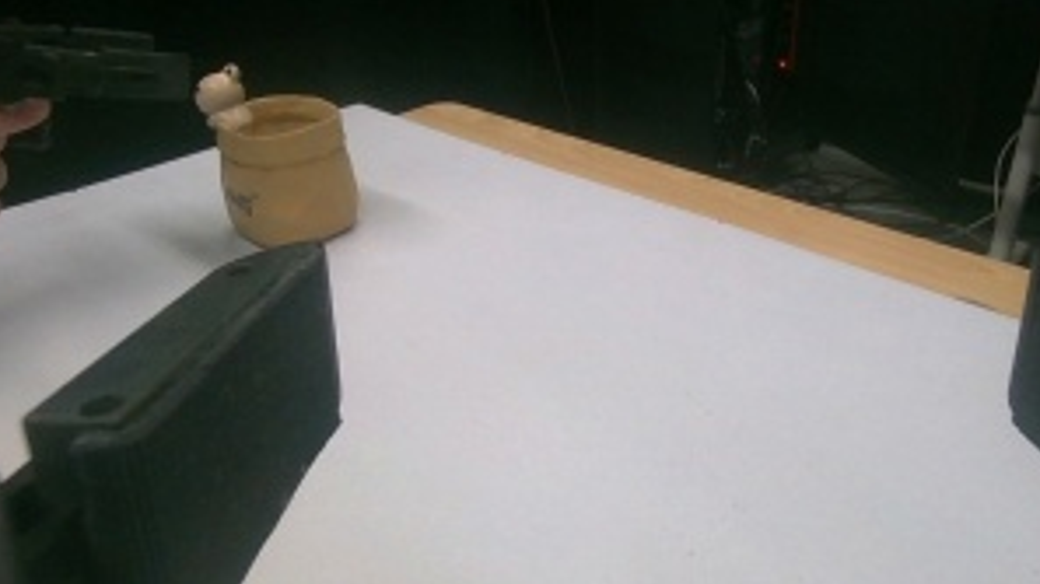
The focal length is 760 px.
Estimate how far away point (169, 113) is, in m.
1.170
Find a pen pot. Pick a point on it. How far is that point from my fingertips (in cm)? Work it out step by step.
Where the fingertips would meet: at (649, 268), depth ≈ 11.2 cm
Pen pot: at (285, 162), depth ≈ 44.6 cm
Ahead = object depth - fingertip depth = 44.6 - 11.2 = 33.4 cm
Right of the fingertips ≈ -18.7 cm
Down from the fingertips ≈ -4.2 cm
Straight-line distance = √(ahead² + right² + down²) = √(33.4² + (-18.7)² + (-4.2)²) = 38.5 cm
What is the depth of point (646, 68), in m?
1.639
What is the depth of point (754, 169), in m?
2.121
